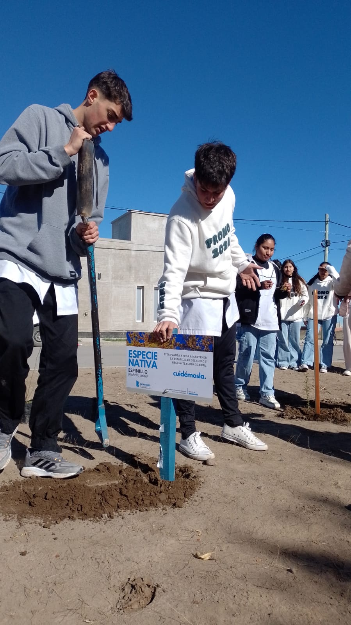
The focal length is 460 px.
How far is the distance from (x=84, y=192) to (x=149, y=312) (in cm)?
2423

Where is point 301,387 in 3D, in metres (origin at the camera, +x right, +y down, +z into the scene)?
(1.86, 1.10, 6.81)

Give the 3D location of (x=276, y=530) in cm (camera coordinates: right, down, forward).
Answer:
(49, 105, 223)

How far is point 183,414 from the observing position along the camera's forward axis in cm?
335

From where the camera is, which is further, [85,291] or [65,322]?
[85,291]

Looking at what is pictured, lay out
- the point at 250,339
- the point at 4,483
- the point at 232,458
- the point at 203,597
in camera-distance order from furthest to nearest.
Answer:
the point at 250,339 → the point at 232,458 → the point at 4,483 → the point at 203,597

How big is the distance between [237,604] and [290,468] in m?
1.57

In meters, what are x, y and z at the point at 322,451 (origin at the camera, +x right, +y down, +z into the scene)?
(1.14, 1.07, 3.56)

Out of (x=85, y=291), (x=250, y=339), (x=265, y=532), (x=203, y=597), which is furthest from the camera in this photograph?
(x=85, y=291)

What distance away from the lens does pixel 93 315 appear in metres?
3.12

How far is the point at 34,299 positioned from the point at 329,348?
23.2 ft

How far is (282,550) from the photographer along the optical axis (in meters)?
2.04

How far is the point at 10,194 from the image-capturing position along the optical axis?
8.84 feet

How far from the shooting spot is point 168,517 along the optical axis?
7.68 ft

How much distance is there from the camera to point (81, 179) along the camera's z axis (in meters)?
2.74

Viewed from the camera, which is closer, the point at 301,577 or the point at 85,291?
the point at 301,577

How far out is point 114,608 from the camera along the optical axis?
1630 mm

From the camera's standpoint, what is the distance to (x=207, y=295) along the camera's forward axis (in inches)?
131

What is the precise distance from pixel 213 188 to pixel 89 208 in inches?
32.0

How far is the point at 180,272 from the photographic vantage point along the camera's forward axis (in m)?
3.08

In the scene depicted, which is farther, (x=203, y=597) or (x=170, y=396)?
(x=170, y=396)

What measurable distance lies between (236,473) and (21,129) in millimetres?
2465

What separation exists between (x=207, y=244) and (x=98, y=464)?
1.65 m
